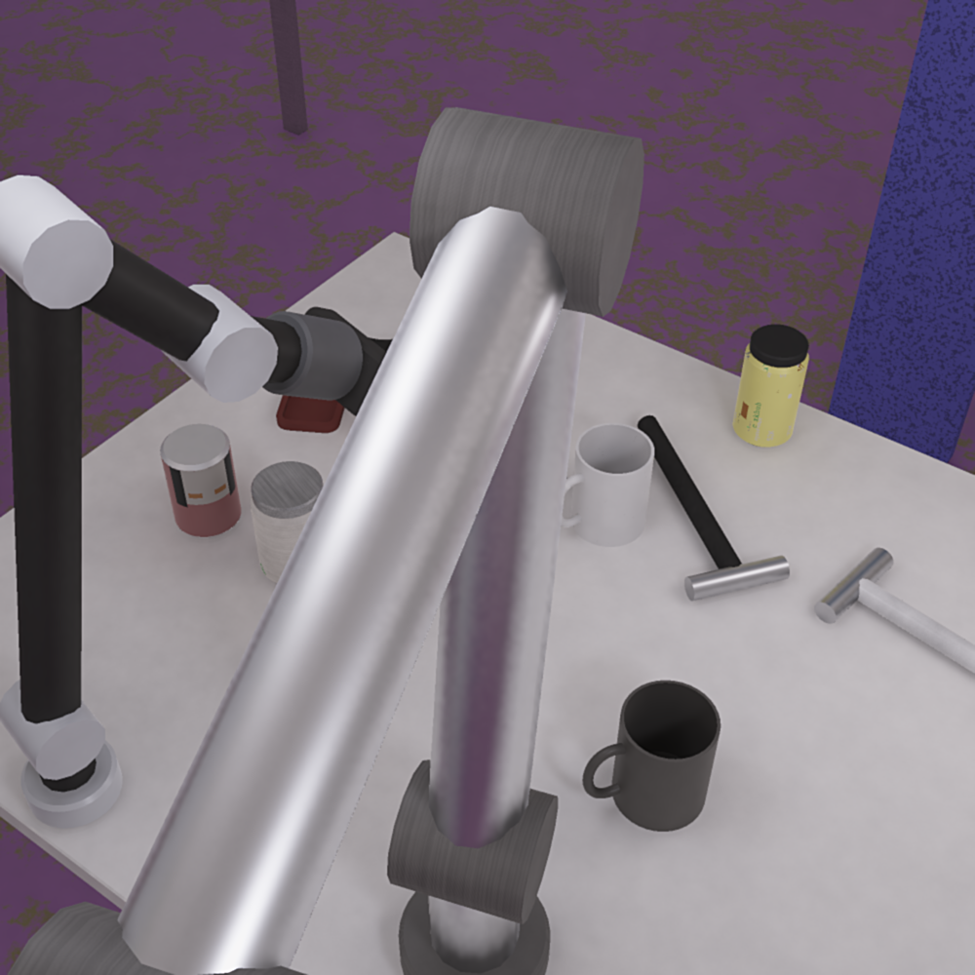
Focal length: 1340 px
How far back from the lens is the mug located at x=667, y=734? Round it. Close to 1.3 m.
Give me the range from the camera to the spot at pixel x=514, y=939. Round it. It's about 1.1 m away.
How far does the camera sit from the hammer located at x=891, y=608? Round it. Close to 1.4 m.
Between the spot at pixel x=565, y=5 and the jar located at x=770, y=385, which is further from where the shot was taken? Probably the spot at pixel x=565, y=5.
